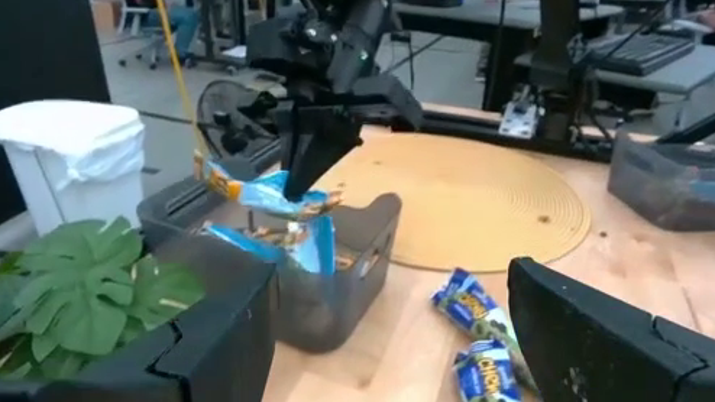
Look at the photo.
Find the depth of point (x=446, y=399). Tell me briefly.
Seen from the camera, point (x=446, y=399) lies at a depth of 32.5 centimeters.
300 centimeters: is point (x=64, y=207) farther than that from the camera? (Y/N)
N
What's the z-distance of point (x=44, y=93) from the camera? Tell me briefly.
The z-distance from the camera to point (x=44, y=93) is 199.6 centimeters.
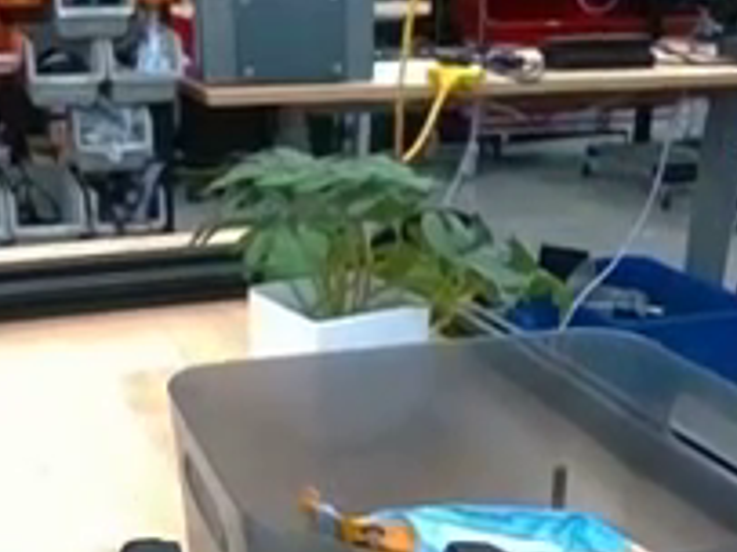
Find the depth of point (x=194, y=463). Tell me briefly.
Seen from the camera, point (x=194, y=463) lies at a depth of 38.5 centimeters.
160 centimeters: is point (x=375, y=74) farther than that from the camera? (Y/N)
Y
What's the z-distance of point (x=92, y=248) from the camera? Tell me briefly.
The z-distance from the camera to point (x=92, y=248) is 85.7 centimeters.
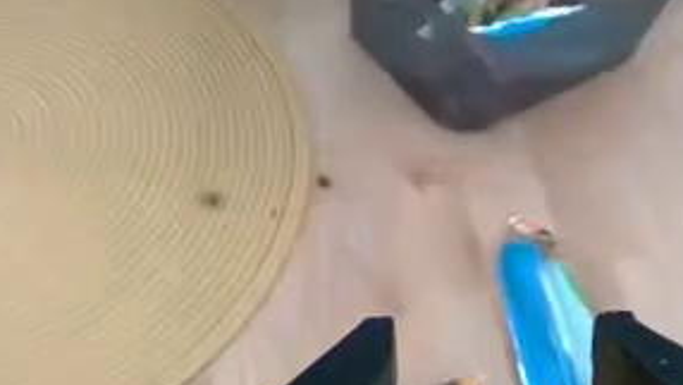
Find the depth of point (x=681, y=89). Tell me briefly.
Seen from the camera, point (x=681, y=89) lies at a depth of 50.6 centimeters.
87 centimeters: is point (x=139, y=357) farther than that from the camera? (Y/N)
N
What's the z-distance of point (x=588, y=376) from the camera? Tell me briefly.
The z-distance from the camera to point (x=588, y=376) is 34.7 centimeters.
